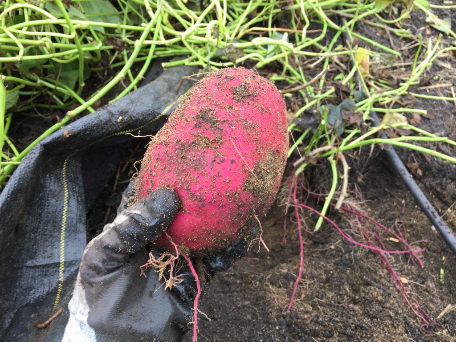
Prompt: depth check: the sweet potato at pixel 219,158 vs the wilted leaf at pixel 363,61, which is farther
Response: The wilted leaf.

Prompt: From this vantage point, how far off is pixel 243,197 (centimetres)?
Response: 35.3 cm.

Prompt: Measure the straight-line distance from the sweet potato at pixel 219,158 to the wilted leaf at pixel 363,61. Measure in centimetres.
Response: 29.9 cm.

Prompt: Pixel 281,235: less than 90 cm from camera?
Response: Yes.

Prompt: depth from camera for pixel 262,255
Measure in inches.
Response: 19.3 in.

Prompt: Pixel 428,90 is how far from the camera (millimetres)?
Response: 600 mm.

